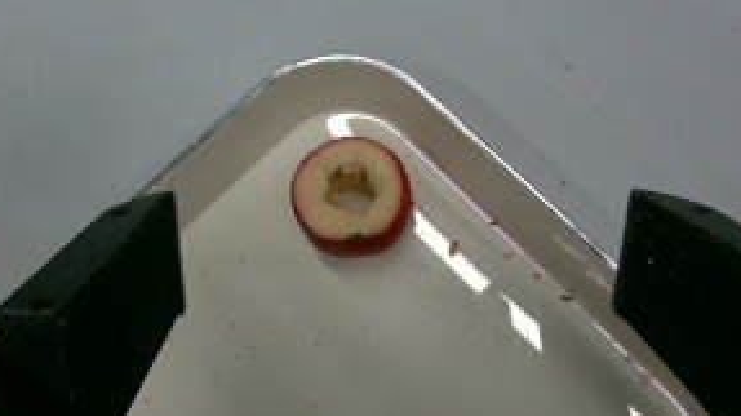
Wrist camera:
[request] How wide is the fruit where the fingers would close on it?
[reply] about 3 cm
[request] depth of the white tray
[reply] about 14 cm
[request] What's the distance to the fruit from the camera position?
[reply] about 14 cm
